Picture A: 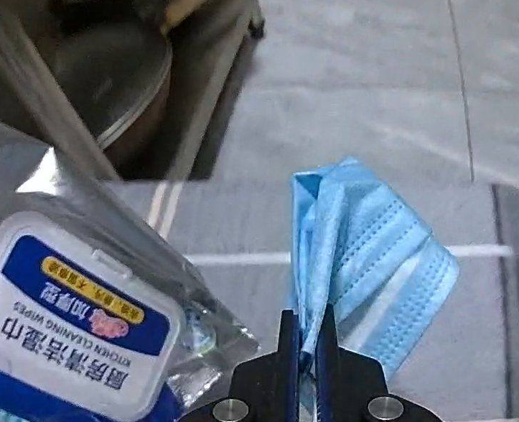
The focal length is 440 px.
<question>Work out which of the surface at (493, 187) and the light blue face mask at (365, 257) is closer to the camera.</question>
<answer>the light blue face mask at (365, 257)</answer>
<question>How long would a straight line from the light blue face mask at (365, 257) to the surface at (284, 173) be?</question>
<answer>0.524m</answer>
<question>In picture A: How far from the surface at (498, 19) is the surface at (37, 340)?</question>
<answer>0.950m</answer>
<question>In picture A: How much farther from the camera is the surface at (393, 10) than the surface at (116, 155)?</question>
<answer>0.375m</answer>
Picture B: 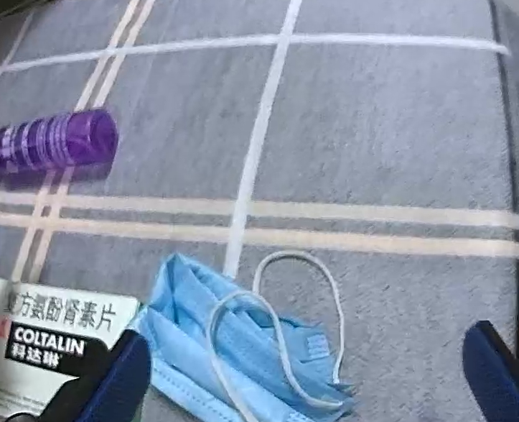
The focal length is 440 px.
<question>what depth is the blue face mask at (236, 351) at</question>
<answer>0.164m</answer>
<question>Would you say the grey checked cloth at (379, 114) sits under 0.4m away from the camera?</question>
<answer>yes</answer>
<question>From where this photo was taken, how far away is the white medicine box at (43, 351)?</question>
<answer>0.184m</answer>
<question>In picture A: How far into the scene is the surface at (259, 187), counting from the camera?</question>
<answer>0.343m</answer>
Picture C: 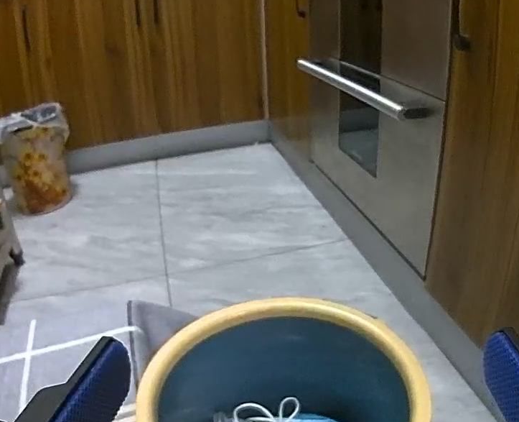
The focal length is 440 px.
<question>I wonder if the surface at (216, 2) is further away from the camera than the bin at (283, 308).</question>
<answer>yes</answer>
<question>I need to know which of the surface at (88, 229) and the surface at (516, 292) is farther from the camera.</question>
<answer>the surface at (88, 229)</answer>
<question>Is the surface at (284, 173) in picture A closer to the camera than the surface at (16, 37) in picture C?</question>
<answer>yes</answer>
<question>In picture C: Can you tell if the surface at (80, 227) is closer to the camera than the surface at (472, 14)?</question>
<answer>no</answer>
